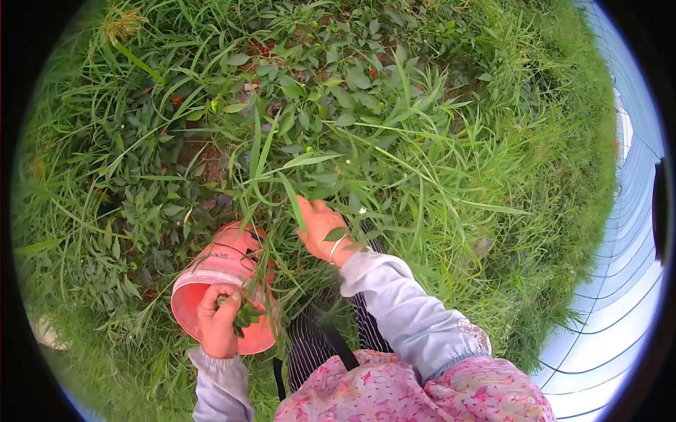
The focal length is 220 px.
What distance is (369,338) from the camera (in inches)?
14.99

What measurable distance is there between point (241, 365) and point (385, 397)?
0.218 m

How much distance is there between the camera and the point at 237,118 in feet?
1.303

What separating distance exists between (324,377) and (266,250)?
13.31 inches

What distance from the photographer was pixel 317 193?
406mm

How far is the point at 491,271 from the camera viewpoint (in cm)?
100.0

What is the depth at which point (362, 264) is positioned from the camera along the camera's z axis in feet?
0.968

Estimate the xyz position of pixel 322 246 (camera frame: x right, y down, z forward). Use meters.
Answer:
(-0.029, 0.055, 0.334)

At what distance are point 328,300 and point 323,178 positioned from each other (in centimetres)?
75.2

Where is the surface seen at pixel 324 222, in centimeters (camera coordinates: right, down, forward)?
(-2.6, 1.8, 35.0)

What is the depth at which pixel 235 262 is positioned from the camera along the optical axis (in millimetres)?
484

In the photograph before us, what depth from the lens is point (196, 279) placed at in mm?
379

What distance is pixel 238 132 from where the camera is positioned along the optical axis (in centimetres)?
43.0

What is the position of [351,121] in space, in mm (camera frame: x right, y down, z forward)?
(20, -171, 383)

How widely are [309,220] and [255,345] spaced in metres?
0.455

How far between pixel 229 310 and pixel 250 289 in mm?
192

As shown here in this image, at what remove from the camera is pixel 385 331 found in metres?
0.286
